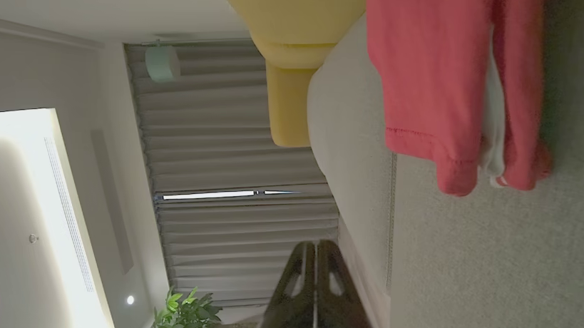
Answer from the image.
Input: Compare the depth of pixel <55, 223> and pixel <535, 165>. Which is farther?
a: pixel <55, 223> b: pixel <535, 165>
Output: a
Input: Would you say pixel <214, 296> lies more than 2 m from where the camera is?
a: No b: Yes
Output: b
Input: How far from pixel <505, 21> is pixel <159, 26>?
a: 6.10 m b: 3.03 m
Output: b
